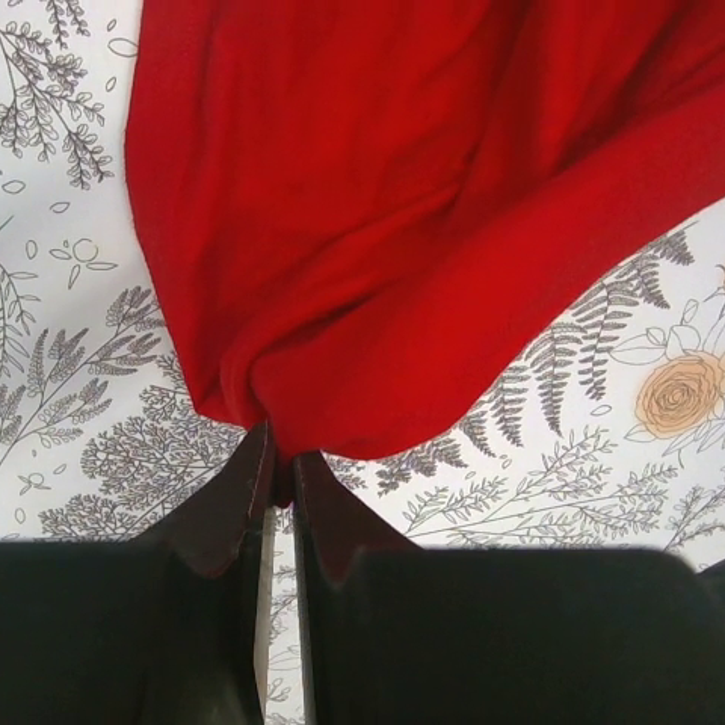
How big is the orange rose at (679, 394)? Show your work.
Actual size ≈ 4.0 cm
Edges: (637, 417), (722, 371)
Size in pixels = √((722 − 637)² + (417 − 371)²) = 97 px
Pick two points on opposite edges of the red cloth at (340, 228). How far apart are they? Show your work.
Actual size ≈ 18.5 cm
Edges: (136, 228), (668, 228)
Size in pixels = 668 − 136 = 532 px
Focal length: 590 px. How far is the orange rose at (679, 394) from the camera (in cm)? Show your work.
Depth = focal length × actual size / size in pixels = 590 × 4.0 / 97 = 24.3 cm
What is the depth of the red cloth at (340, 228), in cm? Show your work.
Depth = focal length × actual size / size in pixels = 590 × 18.5 / 532 = 20.5 cm
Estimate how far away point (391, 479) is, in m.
0.26
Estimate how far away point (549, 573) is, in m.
0.03
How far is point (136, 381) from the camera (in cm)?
22.4
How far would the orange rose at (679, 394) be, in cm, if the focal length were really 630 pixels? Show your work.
Depth = focal length × actual size / size in pixels = 630 × 4.0 / 97 = 26.0 cm
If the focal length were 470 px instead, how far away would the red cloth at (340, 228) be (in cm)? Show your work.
Depth = focal length × actual size / size in pixels = 470 × 18.5 / 532 = 16.3 cm
